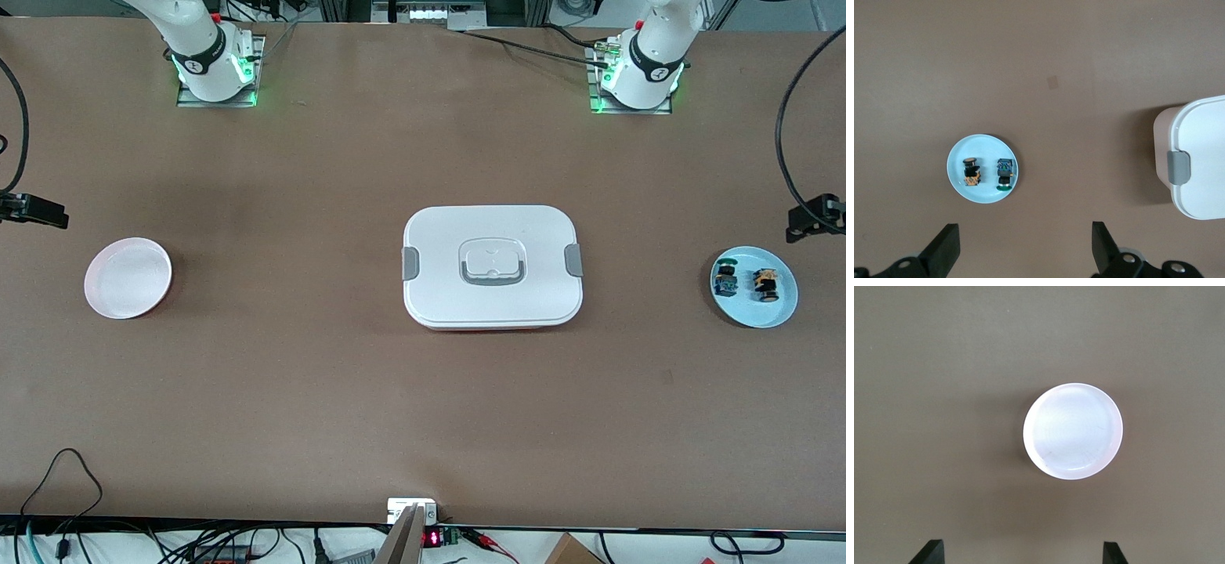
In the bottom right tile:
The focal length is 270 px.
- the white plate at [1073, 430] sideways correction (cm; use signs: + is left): -7.1
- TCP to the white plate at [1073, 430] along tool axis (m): 0.360
